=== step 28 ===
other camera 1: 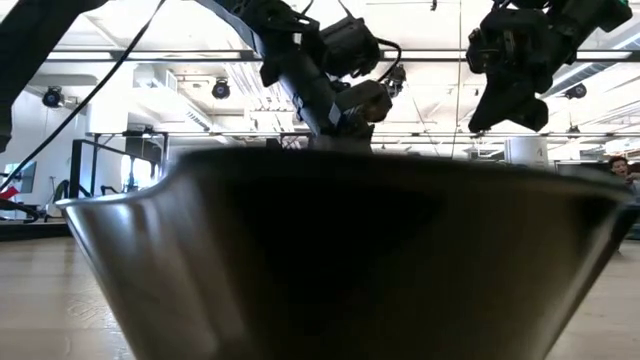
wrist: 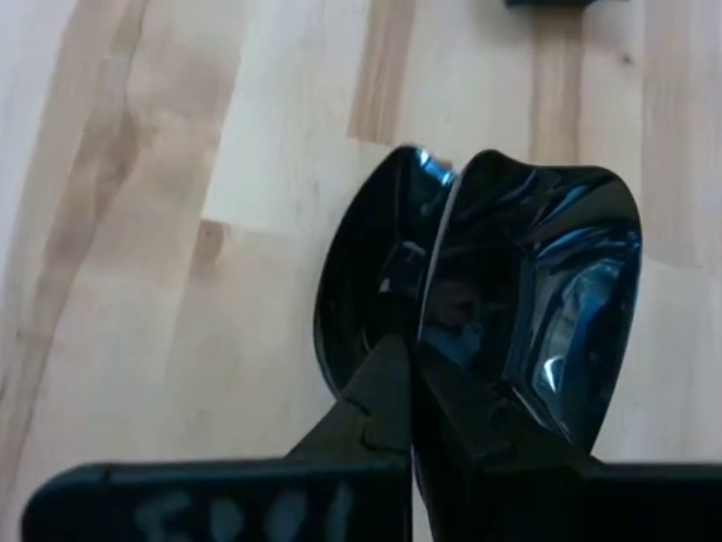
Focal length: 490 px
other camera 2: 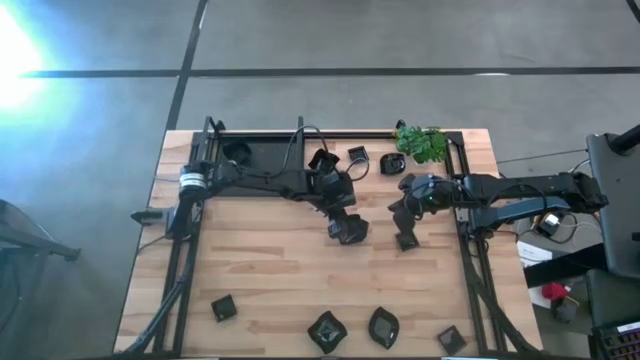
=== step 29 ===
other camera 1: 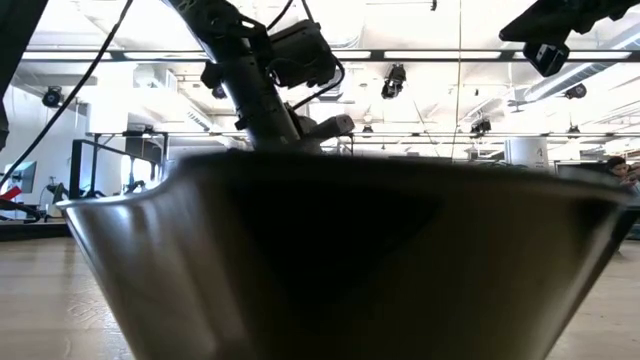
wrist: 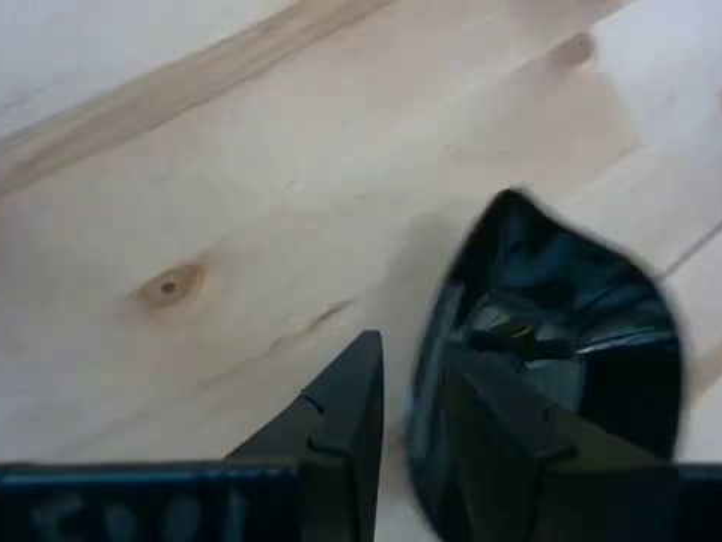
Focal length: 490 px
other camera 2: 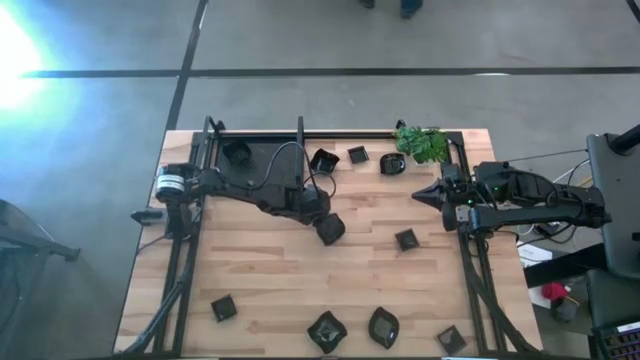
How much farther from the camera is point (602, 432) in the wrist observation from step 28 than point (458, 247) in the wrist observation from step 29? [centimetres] 4.0 cm.
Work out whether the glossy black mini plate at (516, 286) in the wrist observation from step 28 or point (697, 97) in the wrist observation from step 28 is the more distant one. Point (697, 97) in the wrist observation from step 28.
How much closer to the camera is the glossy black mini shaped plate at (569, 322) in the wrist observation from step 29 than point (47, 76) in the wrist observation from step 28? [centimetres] 3.9 cm.
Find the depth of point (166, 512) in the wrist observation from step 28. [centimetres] 3.6 cm.
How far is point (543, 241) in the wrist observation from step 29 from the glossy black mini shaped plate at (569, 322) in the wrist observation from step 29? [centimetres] 2.3 cm.
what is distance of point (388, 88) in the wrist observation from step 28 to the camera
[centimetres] 19.4 cm.
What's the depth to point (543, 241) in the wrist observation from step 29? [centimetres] 12.8 cm.
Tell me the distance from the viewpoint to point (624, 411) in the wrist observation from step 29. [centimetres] 13.0 cm.
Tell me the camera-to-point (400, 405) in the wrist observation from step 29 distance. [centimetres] 13.6 cm.
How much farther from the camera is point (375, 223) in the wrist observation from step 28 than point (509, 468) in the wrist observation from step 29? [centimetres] 7.8 cm.
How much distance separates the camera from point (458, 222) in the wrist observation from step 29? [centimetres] 14.3 cm.
